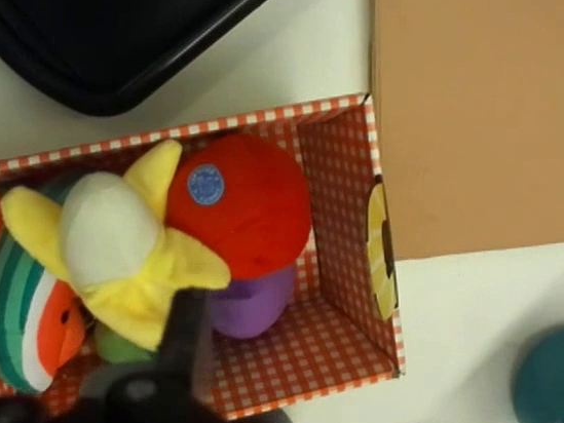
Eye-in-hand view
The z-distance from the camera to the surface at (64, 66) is 0.467 m.
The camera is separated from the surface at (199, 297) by 0.148 m.
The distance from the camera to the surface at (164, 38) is 0.480 m.
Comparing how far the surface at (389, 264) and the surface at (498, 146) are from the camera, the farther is the surface at (498, 146).
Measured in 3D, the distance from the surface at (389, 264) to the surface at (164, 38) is 0.201 m.
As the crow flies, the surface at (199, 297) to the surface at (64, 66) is 0.358 m.
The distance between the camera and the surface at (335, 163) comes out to 0.472 m.
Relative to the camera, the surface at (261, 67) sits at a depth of 0.503 m.
